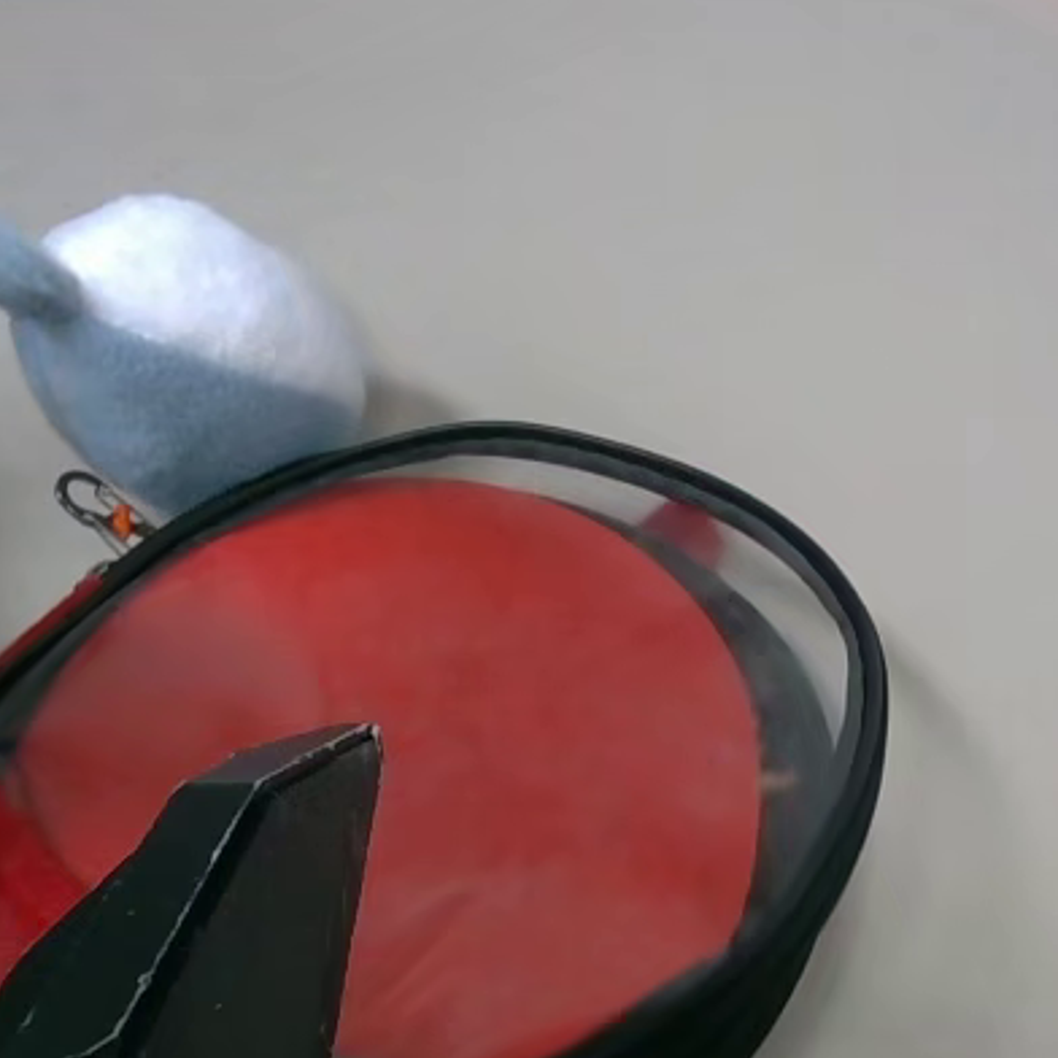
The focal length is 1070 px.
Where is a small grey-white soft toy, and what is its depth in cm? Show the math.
Pixel: (190, 338)
Edge pixels: (40, 403), (280, 253)
Apparent size = √((280 - 40)² + (403 - 253)²) = 283 px
Actual size ≈ 6.5 cm
Distance from the camera = focal length · actual size / apparent size = 1070 · 6.5 / 283 = 24.6 cm
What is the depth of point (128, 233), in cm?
23.4
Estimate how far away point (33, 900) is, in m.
0.191
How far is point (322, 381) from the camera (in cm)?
25.4
